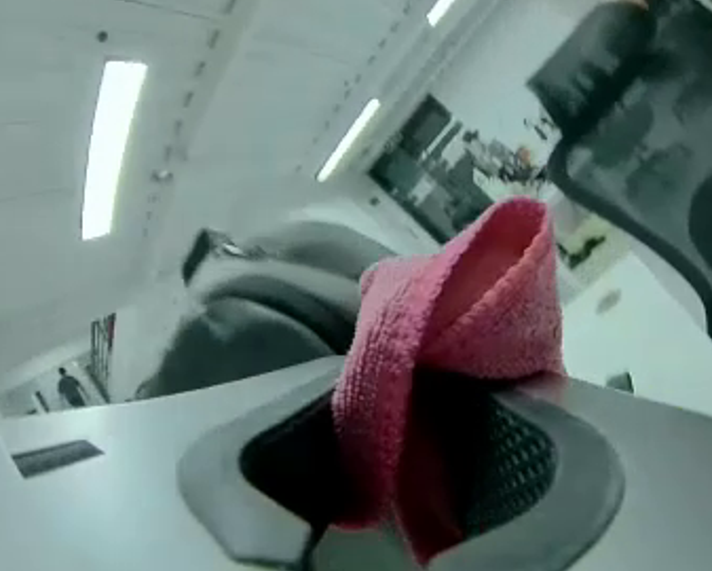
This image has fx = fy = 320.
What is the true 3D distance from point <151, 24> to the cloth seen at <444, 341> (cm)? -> About 219.6 cm.
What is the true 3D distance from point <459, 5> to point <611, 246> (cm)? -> About 349.4 cm.
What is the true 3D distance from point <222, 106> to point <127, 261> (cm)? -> About 189.5 cm.
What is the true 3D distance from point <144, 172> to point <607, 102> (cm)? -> About 291.5 cm.
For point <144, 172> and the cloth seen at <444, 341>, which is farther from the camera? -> Point <144, 172>.
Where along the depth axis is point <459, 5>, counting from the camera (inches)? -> About 113.3 in.
